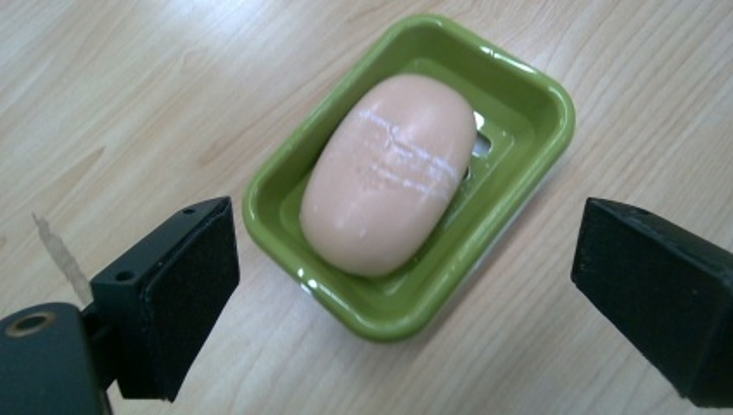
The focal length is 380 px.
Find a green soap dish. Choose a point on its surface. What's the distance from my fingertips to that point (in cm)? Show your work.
Where the fingertips would meet: pixel (398, 232), depth ~ 11.4 cm
Green soap dish: pixel (536, 95), depth ~ 15.6 cm
Ahead = object depth - fingertip depth = 15.6 - 11.4 = 4.2 cm
Right of the fingertips ~ 6.1 cm
Down from the fingertips ~ -5.4 cm
Total distance = sqrt(ahead**2 + right**2 + down**2) = sqrt(4.2**2 + 6.1**2 + (-5.4)**2) = 9.2 cm
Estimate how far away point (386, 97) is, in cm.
15.8
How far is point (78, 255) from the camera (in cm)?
20.2
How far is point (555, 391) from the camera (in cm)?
15.5
